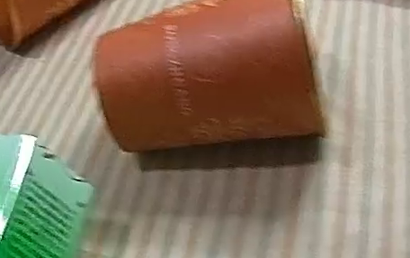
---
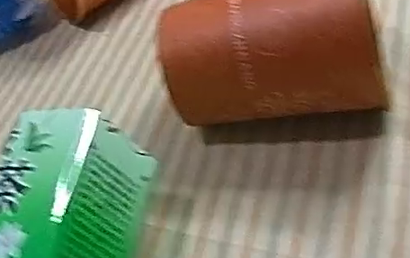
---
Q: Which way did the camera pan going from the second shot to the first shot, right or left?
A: right
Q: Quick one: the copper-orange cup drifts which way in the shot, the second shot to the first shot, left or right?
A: left
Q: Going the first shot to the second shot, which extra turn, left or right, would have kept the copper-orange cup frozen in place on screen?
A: right
